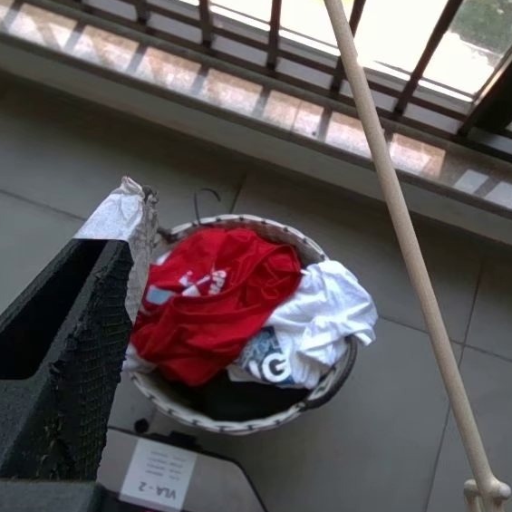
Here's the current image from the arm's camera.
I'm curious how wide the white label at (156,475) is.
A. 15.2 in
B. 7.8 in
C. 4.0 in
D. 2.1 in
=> C. 4.0 in
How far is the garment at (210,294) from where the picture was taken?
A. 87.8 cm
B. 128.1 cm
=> A. 87.8 cm
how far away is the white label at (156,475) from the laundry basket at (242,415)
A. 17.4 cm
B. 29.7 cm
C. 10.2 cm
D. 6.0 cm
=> A. 17.4 cm
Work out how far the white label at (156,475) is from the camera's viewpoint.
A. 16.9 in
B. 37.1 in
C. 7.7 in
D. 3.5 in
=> B. 37.1 in
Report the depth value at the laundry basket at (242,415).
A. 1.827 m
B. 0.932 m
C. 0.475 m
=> B. 0.932 m
